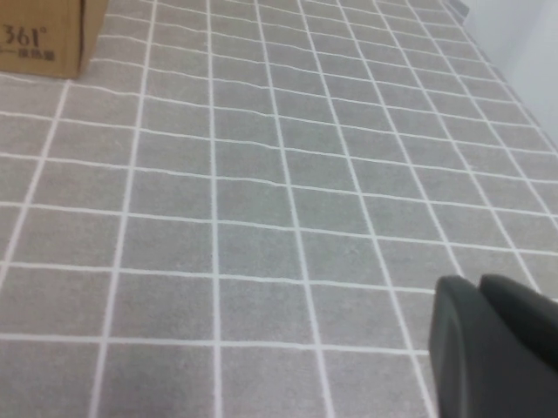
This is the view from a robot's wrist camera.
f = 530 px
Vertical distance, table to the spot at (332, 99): 0.0 centimeters
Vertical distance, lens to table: 20.0 centimeters
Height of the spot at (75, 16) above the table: 4.7 centimeters
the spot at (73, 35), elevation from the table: 3.3 centimeters
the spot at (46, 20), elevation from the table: 4.3 centimeters
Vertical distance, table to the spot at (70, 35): 3.4 centimeters
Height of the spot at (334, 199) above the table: 0.0 centimeters
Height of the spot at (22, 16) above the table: 4.4 centimeters
